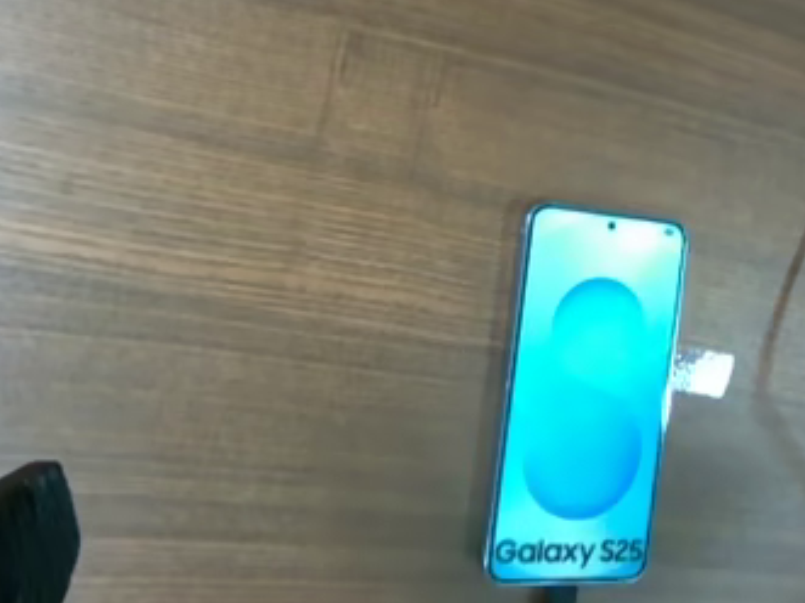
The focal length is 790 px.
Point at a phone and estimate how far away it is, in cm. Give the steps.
Pixel: (599, 297)
Endpoints: (563, 582), (610, 213)
Size in pixels = sqrt((610 - 563)^2 + (582 - 213)^2) = 372 px
Actual size: about 14.6 cm
Distance = focal length * actual size / size in pixels = 790 * 14.6 / 372 = 31.0 cm
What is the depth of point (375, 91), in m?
0.287
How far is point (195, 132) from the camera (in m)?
0.267
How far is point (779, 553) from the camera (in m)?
0.352
